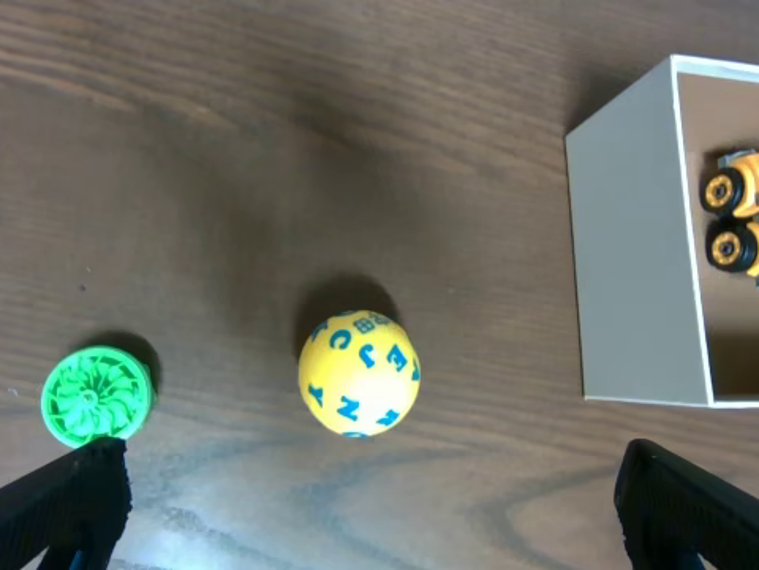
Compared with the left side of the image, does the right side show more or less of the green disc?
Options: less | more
less
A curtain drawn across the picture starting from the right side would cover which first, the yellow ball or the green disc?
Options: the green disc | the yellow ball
the yellow ball
